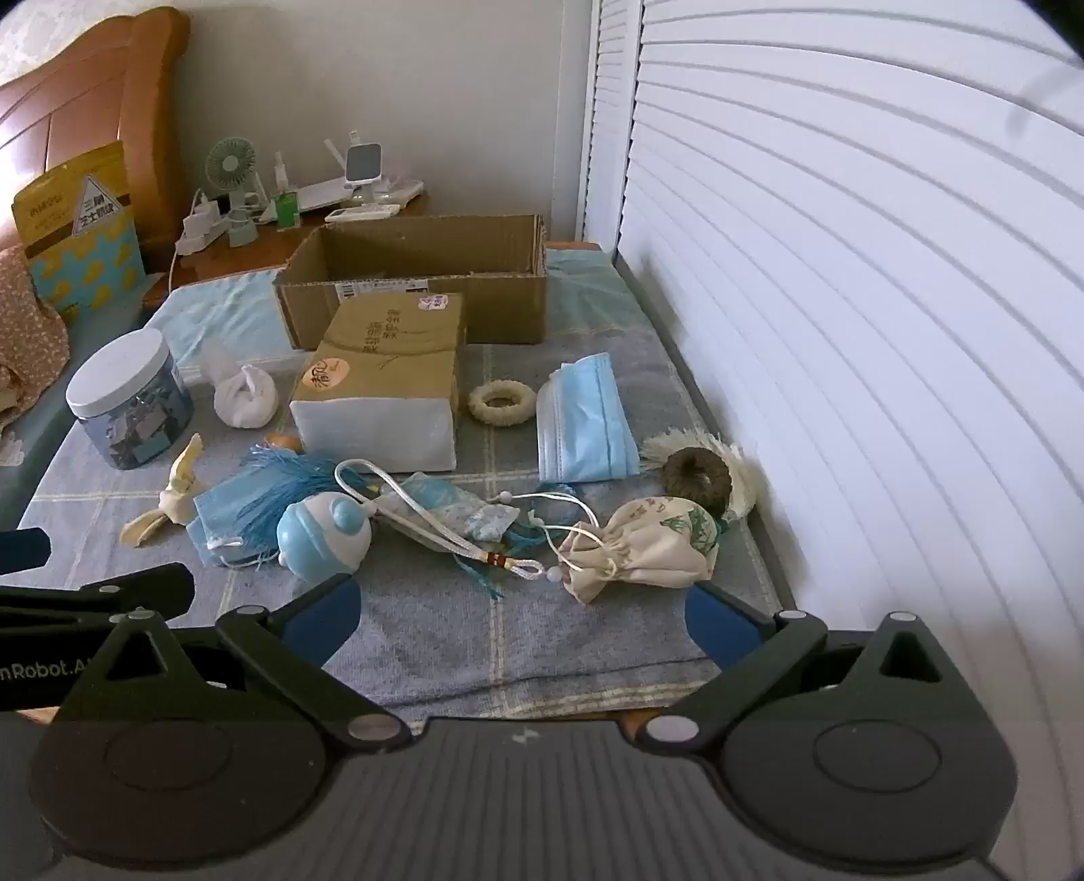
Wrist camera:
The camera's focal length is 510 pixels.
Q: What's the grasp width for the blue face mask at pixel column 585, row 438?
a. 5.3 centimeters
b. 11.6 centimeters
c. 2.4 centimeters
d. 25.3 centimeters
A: a.
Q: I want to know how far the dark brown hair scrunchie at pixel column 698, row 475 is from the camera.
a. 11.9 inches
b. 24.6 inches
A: a.
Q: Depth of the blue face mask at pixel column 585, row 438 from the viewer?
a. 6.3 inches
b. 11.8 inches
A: b.
